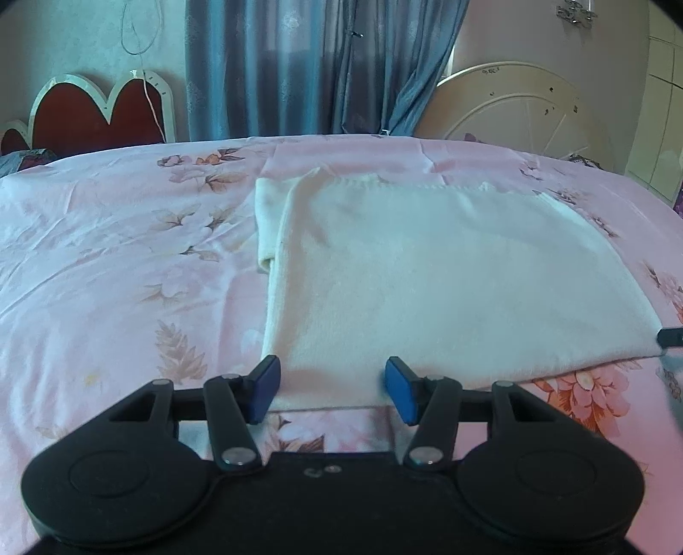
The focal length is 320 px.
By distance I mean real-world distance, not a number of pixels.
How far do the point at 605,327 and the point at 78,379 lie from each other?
1.267ft

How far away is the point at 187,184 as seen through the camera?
1.090 feet

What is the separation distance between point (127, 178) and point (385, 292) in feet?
1.20

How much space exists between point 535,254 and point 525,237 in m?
0.03

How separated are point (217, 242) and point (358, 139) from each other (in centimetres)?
35.1

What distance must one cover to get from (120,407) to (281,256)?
15.9cm

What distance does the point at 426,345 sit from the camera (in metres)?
0.18

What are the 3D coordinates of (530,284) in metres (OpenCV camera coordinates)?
(0.161, -0.004, 0.226)

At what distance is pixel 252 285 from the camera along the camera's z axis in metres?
0.21

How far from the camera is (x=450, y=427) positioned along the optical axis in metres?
0.07

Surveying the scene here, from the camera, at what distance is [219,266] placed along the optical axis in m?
0.23

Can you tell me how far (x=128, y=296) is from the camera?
197 millimetres

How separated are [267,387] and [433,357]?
0.312 ft

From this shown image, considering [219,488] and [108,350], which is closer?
[219,488]

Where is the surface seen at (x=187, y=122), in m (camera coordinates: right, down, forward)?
(-0.743, -0.848, 1.324)

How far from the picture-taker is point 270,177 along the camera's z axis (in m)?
0.36

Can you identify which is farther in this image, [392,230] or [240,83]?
[240,83]

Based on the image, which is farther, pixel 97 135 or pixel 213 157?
pixel 97 135

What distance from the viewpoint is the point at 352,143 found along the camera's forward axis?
0.48 m

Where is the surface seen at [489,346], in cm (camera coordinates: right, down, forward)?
(9.5, 3.5, 17.8)

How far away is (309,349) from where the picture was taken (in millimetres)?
172

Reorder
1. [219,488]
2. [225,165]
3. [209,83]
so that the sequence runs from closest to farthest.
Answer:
[219,488] → [225,165] → [209,83]

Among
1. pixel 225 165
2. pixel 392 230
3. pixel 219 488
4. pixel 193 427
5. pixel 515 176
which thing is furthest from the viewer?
pixel 515 176
